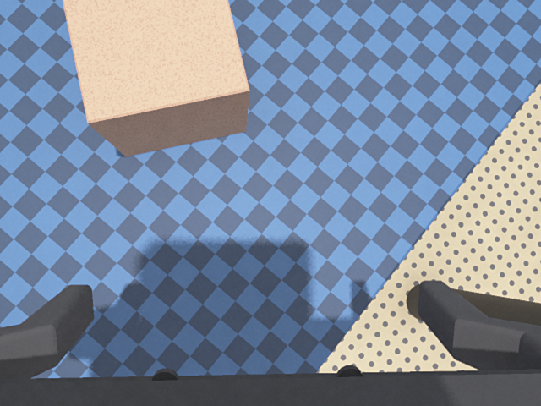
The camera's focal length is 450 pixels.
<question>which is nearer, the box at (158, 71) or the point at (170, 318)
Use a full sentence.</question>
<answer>Of the box at (158, 71) and the point at (170, 318), the camera is closer to the box at (158, 71).</answer>
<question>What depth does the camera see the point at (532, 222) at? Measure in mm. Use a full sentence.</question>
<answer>From the viewpoint of this photo, the point at (532, 222) is 1169 millimeters away.</answer>
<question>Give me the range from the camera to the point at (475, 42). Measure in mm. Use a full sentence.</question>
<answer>The range from the camera to the point at (475, 42) is 274 millimeters.</answer>
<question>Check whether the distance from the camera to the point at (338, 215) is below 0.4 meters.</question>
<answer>Yes</answer>
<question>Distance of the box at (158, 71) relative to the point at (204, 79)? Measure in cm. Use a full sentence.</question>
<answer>The Euclidean distance from the point at (204, 79) to the box at (158, 71) measures 1.9 centimeters.</answer>
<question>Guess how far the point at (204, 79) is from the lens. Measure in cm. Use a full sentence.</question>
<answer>Measured from the camera, the point at (204, 79) is 19.0 centimeters away.</answer>
